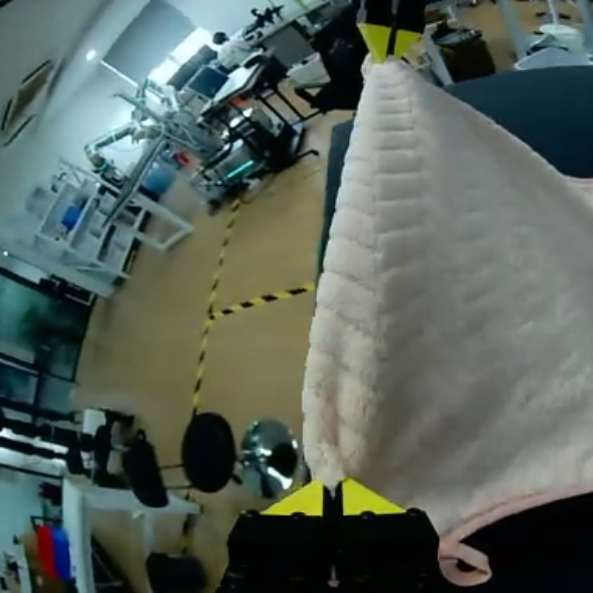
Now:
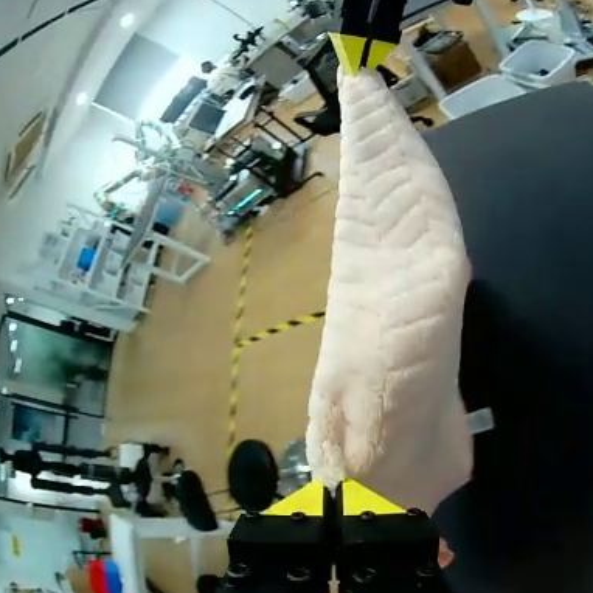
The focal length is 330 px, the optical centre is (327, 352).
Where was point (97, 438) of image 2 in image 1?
[64, 402]
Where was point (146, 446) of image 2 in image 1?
[109, 413]
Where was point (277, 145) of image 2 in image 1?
[276, 120]
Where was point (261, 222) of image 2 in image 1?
[249, 195]
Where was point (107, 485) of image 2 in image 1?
[67, 449]
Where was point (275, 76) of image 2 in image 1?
[285, 55]
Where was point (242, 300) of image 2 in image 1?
[219, 272]
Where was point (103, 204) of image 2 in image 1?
[92, 158]
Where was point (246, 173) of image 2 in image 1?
[240, 142]
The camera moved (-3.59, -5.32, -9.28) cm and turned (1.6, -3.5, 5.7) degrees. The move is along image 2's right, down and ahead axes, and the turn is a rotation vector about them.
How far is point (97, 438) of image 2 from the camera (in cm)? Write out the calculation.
Match in image 1: (64, 402)
Lens distortion: too large to triangulate
Estimated depth ≈ 312.3 cm
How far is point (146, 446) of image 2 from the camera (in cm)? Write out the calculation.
Match in image 1: (109, 413)
Lens distortion: too large to triangulate
Estimated depth ≈ 209.6 cm
